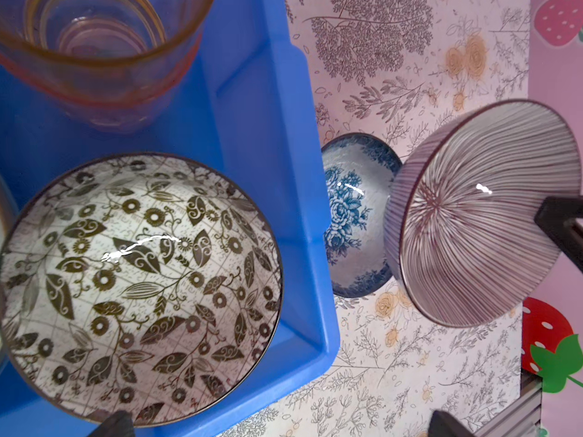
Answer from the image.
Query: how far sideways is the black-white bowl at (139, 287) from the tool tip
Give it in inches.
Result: Left 3 inches
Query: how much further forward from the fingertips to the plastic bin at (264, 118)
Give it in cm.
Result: 12 centimetres
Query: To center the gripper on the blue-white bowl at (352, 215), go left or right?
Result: Right
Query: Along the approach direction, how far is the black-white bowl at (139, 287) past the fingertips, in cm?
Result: 9 centimetres
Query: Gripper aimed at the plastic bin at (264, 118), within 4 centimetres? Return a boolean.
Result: False
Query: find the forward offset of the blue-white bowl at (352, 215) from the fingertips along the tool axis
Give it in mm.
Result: 210 millimetres
